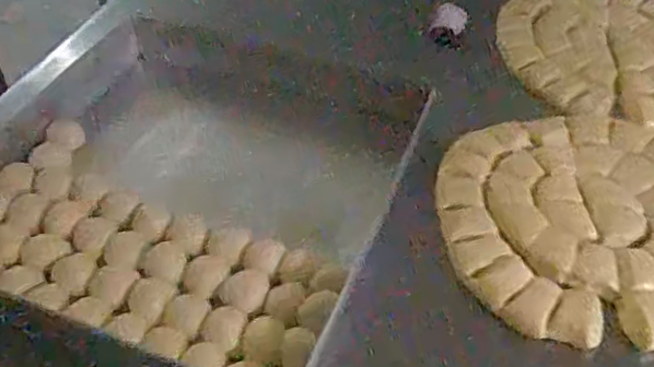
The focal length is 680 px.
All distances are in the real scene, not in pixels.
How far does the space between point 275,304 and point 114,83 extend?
40.7 centimetres

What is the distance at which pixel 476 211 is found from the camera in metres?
0.692

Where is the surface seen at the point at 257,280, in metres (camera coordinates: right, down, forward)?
(-0.064, 0.088, 0.630)

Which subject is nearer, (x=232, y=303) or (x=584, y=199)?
(x=232, y=303)

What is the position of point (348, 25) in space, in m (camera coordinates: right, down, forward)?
(0.028, -0.209, 0.889)

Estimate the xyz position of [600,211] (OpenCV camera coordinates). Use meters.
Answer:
(0.271, 0.027, 0.693)

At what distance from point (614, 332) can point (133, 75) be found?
2.006ft

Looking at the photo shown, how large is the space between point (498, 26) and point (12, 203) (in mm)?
667

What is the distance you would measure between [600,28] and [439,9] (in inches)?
8.52

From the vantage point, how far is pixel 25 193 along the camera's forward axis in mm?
713

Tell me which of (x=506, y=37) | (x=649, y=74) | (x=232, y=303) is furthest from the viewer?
(x=506, y=37)

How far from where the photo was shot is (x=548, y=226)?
0.680 metres

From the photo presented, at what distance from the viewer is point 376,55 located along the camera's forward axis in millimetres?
914

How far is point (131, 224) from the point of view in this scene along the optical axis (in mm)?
683

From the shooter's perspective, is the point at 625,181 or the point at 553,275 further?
the point at 625,181

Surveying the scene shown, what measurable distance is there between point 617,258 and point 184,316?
404 mm

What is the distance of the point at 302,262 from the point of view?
64.1cm

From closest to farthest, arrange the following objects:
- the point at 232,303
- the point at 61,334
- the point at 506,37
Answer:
the point at 61,334 < the point at 232,303 < the point at 506,37

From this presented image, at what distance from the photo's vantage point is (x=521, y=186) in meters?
0.712

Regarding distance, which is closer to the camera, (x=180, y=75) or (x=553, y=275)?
(x=553, y=275)

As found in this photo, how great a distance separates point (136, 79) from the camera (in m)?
0.858

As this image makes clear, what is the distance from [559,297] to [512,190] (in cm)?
12.4

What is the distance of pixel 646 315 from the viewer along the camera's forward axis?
24.41 inches
